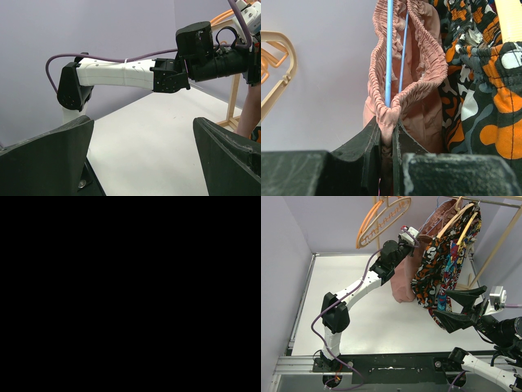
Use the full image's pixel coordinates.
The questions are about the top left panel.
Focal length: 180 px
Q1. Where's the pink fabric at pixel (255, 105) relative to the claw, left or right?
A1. right

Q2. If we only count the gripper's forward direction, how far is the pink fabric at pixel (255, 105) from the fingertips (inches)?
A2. 6.1 inches

